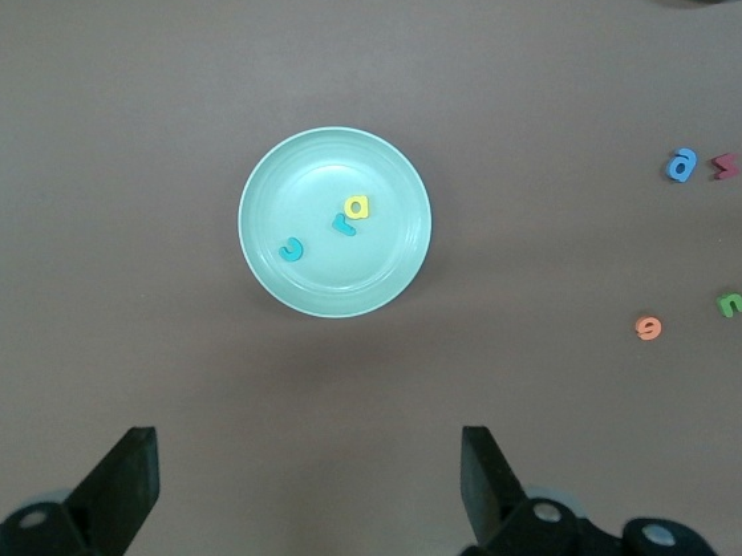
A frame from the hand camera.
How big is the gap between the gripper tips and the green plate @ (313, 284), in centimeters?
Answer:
The gap is 38.9 cm.
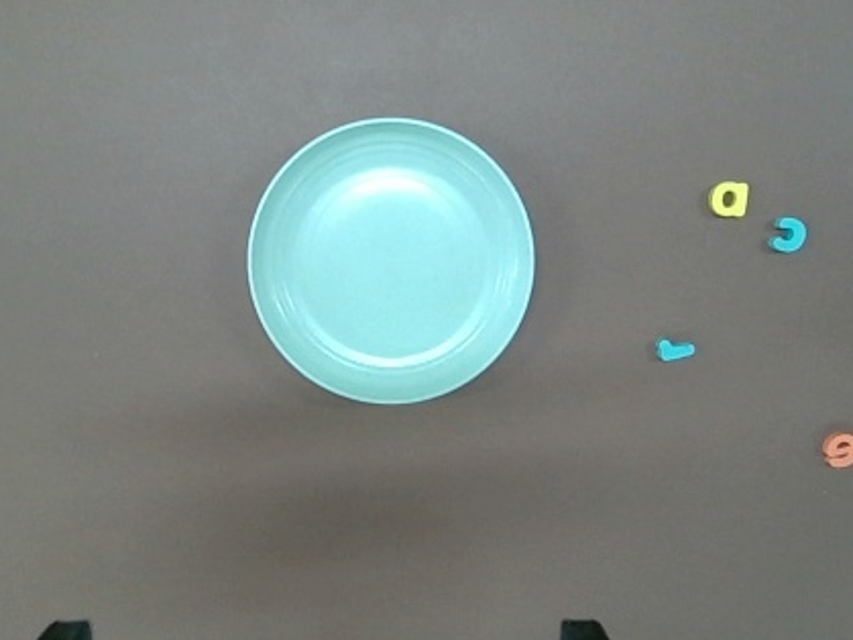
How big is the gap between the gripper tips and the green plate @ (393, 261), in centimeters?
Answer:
The gap is 41.6 cm.
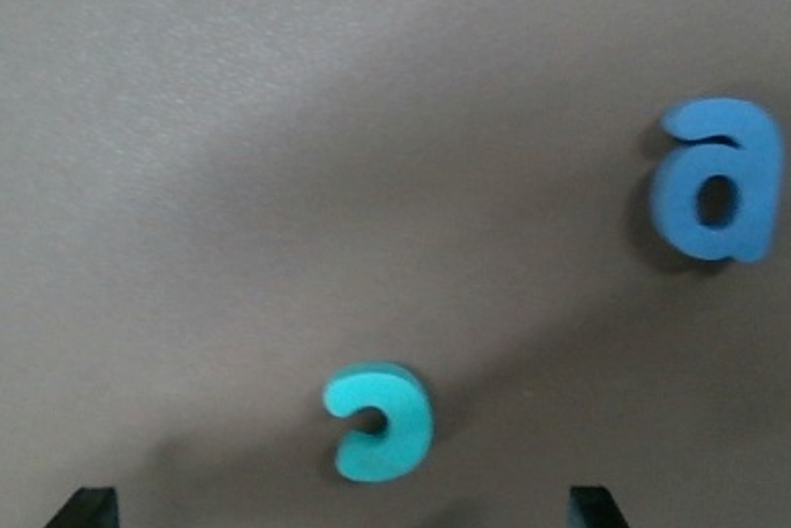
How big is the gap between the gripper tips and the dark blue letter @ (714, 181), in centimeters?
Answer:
The gap is 10.4 cm.
